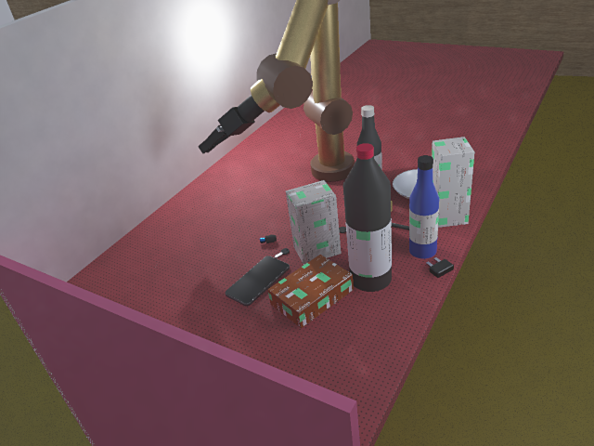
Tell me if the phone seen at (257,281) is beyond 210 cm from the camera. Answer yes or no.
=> no
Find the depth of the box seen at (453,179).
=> About 117.0 cm.
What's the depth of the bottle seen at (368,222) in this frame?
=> The bottle seen at (368,222) sits about 99.7 cm away.
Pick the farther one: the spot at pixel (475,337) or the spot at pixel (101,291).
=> That's the spot at pixel (475,337).
